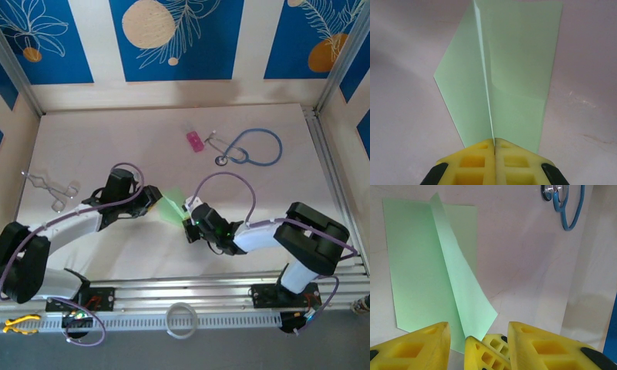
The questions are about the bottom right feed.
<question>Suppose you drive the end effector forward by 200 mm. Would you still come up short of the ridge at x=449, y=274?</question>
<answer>no</answer>
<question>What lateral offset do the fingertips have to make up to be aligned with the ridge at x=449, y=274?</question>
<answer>I'd say 28 mm left.</answer>
